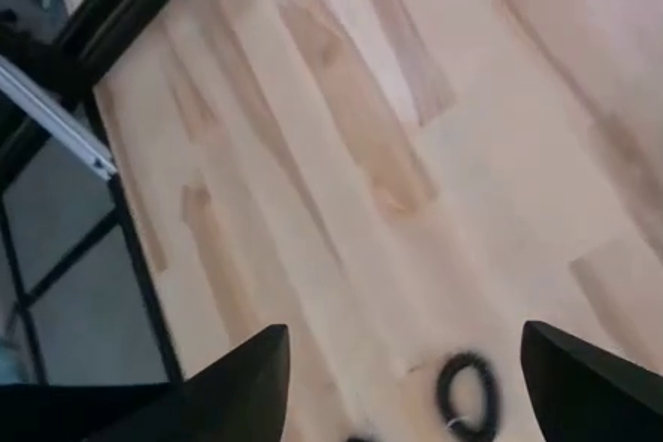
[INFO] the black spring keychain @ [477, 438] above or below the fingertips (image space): below
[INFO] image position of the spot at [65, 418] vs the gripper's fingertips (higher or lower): lower
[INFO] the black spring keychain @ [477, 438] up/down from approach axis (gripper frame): 6in down
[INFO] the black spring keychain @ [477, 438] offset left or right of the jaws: 2in to the right
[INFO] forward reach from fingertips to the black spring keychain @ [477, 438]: 6in
